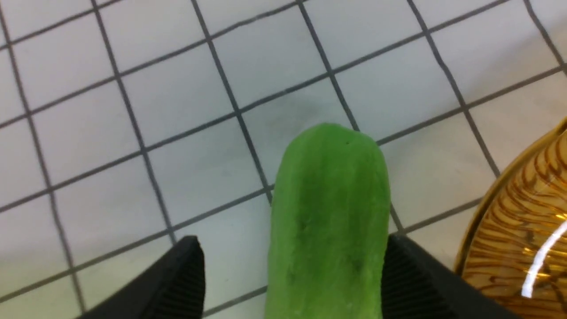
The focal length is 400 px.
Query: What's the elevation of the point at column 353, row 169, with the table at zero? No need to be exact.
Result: It's 4 cm up.
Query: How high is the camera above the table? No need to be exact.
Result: It's 17 cm up.
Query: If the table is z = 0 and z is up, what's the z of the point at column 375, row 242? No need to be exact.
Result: It's 4 cm up.
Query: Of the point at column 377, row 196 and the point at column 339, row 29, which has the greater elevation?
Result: It's the point at column 377, row 196.
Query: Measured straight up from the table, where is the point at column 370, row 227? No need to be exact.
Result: It's 4 cm up.
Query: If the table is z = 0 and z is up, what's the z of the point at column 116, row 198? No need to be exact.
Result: Its height is 0 cm.
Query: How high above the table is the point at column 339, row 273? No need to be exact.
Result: Its height is 4 cm.
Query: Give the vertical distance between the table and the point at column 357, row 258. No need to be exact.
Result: It's 4 cm up.
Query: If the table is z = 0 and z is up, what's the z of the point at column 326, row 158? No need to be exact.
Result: It's 4 cm up.
